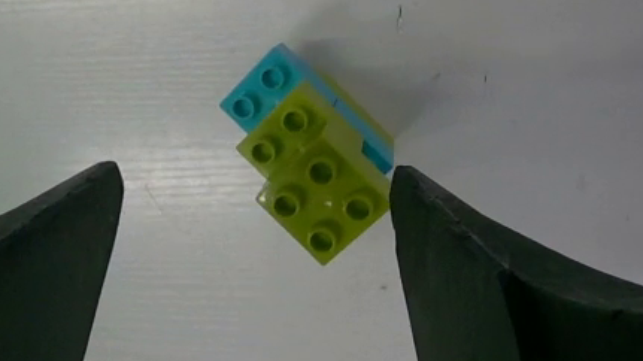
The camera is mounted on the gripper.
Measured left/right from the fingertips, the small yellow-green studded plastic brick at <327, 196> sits 22 mm to the right.
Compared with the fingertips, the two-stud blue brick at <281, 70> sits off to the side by 7 mm to the right.
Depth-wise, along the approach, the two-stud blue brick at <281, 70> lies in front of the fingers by 67 mm.
